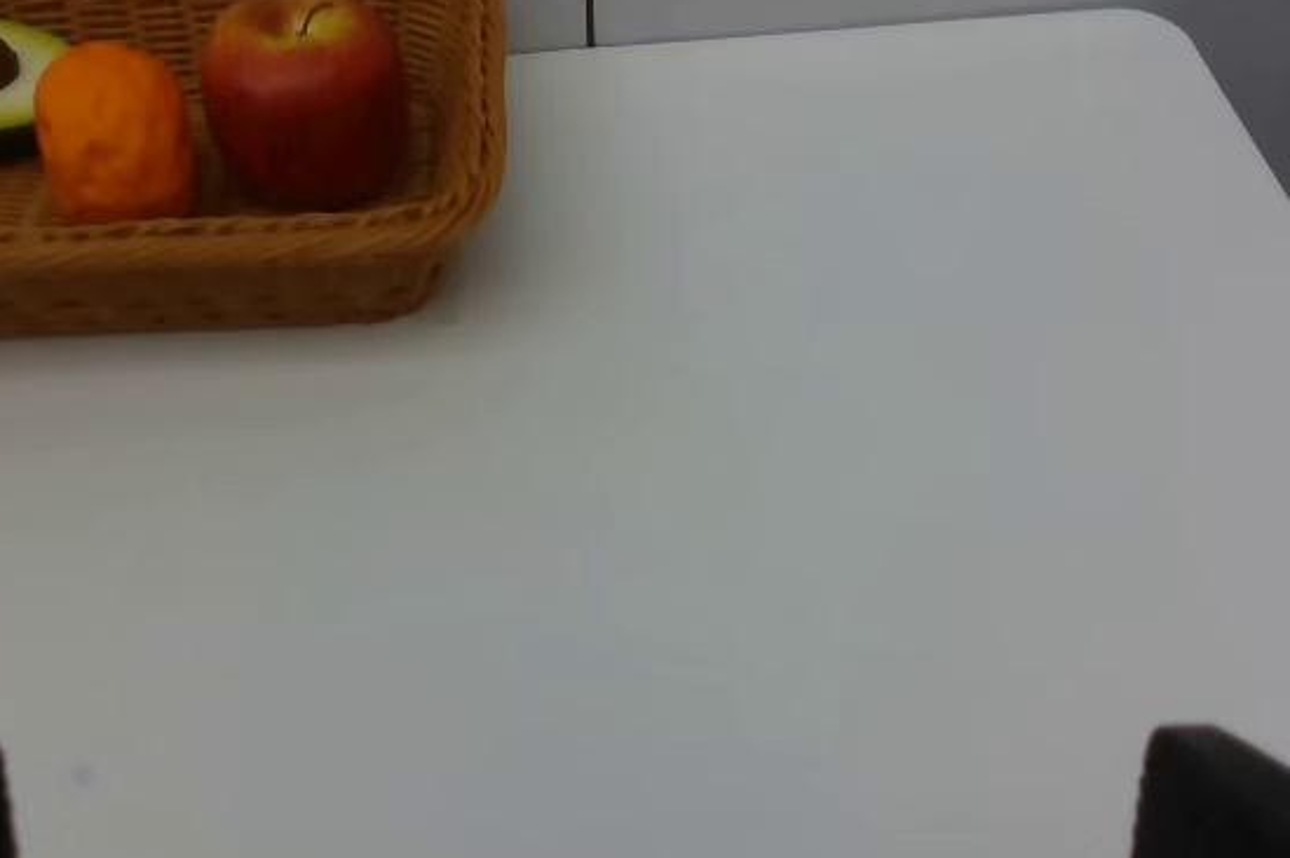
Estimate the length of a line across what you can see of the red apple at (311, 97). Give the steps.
Real size ≈ 7.8 cm
Opposite edges: (205, 97), (406, 97)
Size in pixels = 406 - 205 = 201 px
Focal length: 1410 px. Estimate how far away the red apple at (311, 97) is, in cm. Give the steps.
Distance from the camera = focal length * real size / size in pixels = 1410 * 7.8 / 201 = 54.7 cm
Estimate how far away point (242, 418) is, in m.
0.521
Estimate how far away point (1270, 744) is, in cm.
40.6
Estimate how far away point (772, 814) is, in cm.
40.0
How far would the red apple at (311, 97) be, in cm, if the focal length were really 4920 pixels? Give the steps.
Distance from the camera = focal length * real size / size in pixels = 4920 * 7.8 / 201 = 190.9 cm
